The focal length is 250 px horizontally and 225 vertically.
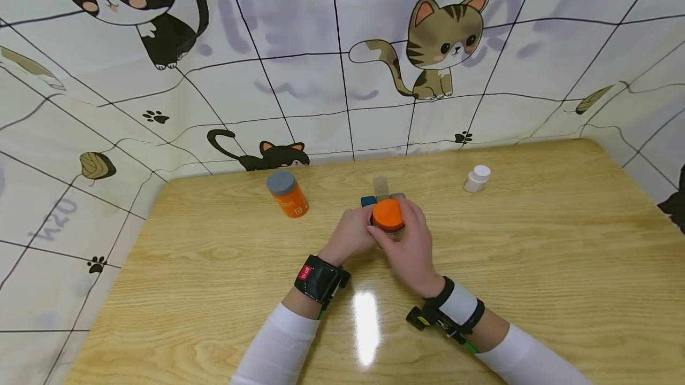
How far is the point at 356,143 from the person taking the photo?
54.4 centimetres

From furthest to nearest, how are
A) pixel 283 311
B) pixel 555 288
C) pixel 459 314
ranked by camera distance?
pixel 555 288 → pixel 283 311 → pixel 459 314

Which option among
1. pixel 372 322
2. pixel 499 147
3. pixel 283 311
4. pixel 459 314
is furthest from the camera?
pixel 372 322

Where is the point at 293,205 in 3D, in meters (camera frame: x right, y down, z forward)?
(-0.086, 0.026, 0.486)

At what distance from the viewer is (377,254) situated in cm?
43.5

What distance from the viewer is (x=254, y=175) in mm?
625

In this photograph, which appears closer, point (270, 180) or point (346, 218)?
point (346, 218)

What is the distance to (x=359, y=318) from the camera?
198.9 centimetres

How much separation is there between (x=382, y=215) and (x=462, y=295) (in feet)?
0.490

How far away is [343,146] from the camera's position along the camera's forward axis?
0.549m

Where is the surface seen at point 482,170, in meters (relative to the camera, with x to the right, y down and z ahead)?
(0.261, -0.047, 0.461)

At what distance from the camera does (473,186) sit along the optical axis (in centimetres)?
48.3

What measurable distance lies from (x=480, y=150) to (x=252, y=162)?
51.8 centimetres

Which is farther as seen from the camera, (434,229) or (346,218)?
(434,229)

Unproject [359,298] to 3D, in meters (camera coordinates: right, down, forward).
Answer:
(0.177, 0.975, 2.130)

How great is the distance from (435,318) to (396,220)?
0.145 metres

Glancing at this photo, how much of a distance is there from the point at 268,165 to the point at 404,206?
0.365 meters

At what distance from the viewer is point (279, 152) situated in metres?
0.563

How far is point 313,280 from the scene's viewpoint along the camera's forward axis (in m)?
0.358

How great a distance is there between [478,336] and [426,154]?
1.335 ft

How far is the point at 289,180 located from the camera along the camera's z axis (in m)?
0.446

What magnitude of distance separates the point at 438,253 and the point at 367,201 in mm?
165

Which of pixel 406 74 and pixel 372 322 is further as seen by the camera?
pixel 372 322
